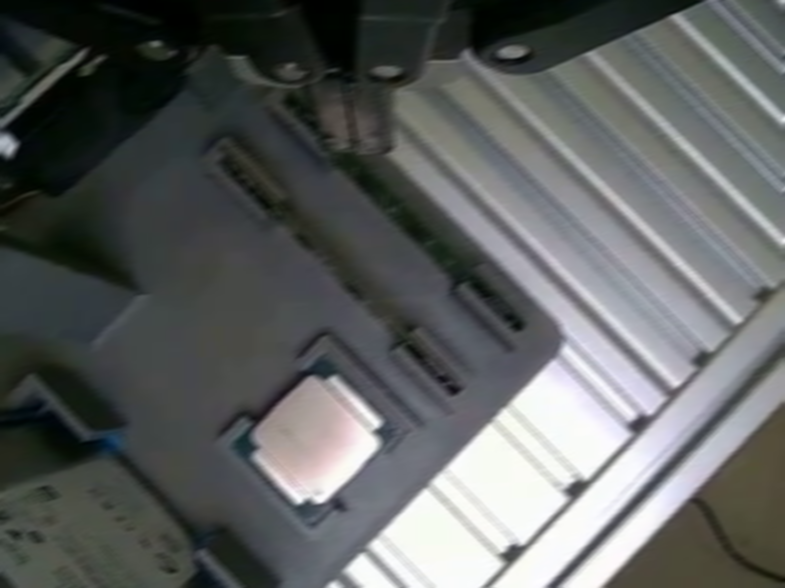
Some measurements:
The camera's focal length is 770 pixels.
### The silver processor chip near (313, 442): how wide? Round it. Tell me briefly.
About 5 centimeters across.

